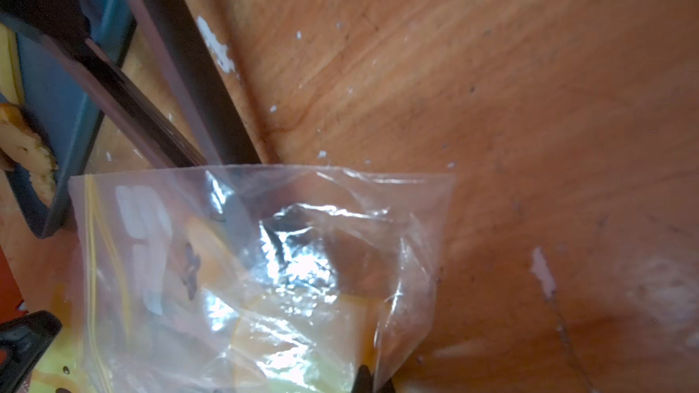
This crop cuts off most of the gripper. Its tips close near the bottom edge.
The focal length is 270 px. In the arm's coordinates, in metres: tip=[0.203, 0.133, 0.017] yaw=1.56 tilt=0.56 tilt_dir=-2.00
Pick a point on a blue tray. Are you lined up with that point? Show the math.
Blue tray: at (62, 114)
Going straight down, the gripper lands at: (384, 366)
Gap right in the image ≈ -0.264 m
Gap up in the image ≈ 0.099 m
Image right, in the arm's axes = (cos(yaw), sin(yaw)) = (cos(1.56), sin(1.56)) = (0.011, 1.000)
Image up, in the arm's axes = (-sin(yaw), cos(yaw)) = (-1.000, 0.011)
Move = gap right × image right + gap up × image up = -0.264 × (0.011, 1.000) + 0.099 × (-1.000, 0.011) = (-0.102, -0.263) m
Goal = tip + move = (0.203, 0.133) + (-0.102, -0.263) = (0.101, -0.130) m
Length of the move = √((-0.102)² + (-0.263)²) = 0.282 m
Lined up (within 0.02 m)? 0.282 ≥ 0.02, so no
